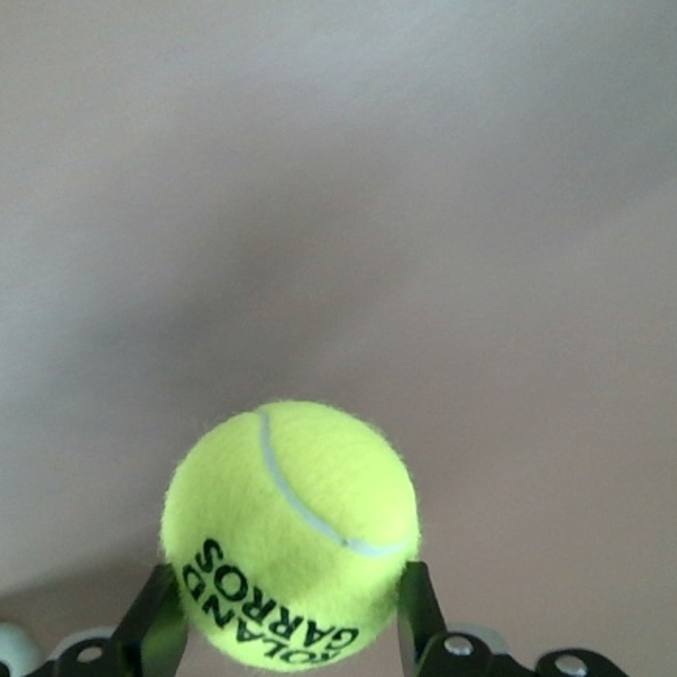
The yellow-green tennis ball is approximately 5.9cm in width.
